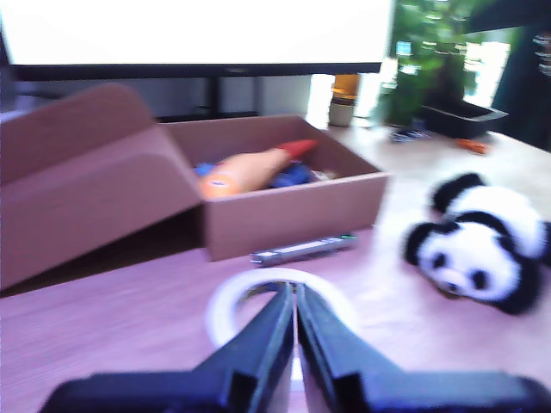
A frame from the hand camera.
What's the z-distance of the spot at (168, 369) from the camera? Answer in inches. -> ~10.6 inches.
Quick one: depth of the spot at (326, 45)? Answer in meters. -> ~0.615 meters.
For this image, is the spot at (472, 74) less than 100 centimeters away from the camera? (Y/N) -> Y.
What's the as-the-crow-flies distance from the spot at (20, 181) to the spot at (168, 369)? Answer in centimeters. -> ~31.6 centimeters.
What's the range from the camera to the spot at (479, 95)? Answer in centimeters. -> ~75.2 centimeters.
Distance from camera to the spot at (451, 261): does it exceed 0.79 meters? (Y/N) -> N.
